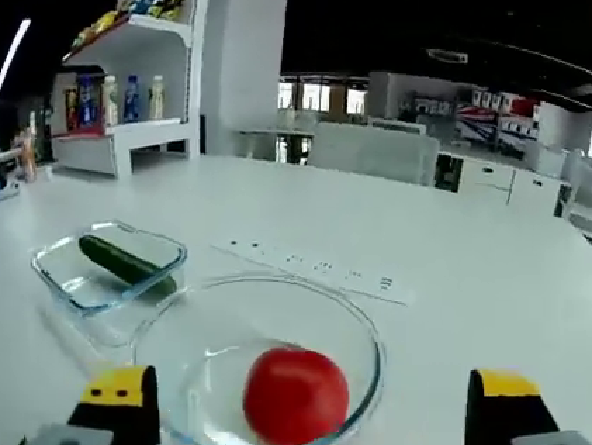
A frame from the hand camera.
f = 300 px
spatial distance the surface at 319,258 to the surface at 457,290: 19.4 cm
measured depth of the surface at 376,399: 13.8 cm
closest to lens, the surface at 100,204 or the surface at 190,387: the surface at 190,387
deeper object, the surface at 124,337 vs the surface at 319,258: the surface at 319,258
